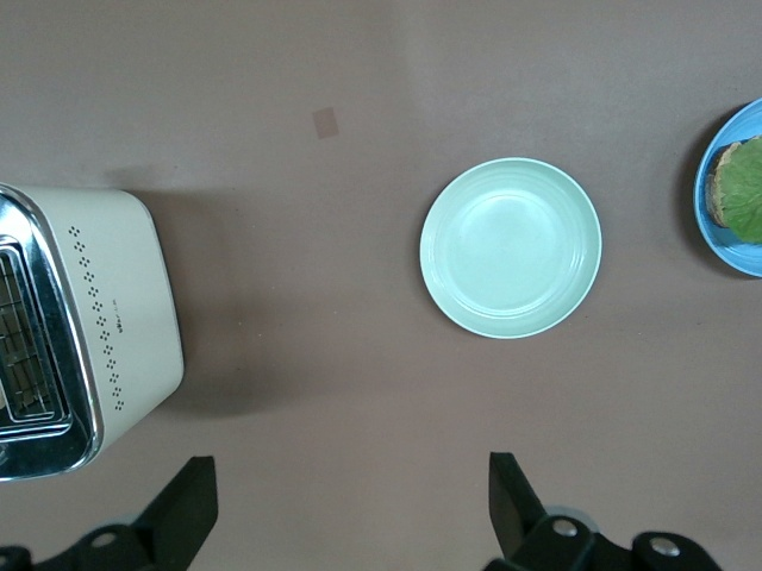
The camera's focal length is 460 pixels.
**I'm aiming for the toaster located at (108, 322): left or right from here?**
left

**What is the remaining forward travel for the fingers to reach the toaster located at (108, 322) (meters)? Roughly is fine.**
0.25

